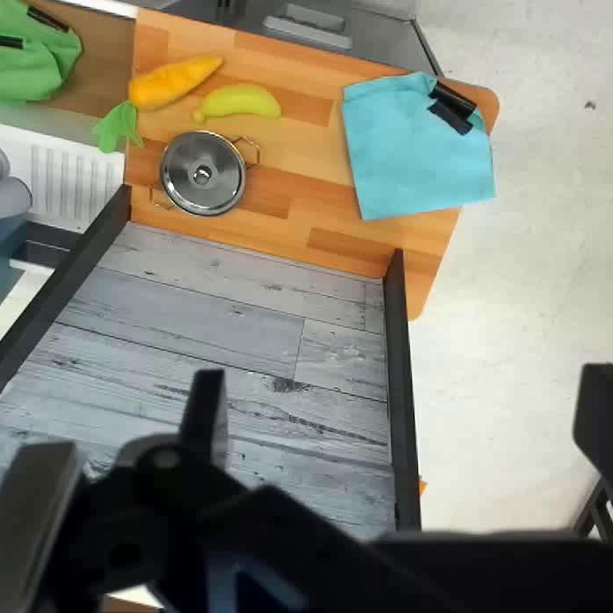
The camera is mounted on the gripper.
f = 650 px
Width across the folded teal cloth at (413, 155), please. 145 millimetres
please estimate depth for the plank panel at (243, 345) 632 millimetres
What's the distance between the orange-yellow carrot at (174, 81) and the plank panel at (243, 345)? 293 millimetres
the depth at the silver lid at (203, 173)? 750 millimetres
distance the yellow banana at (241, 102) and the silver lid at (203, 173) 96 millimetres
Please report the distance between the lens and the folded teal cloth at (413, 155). 708 millimetres
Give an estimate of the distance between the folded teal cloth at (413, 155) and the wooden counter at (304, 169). 126 millimetres
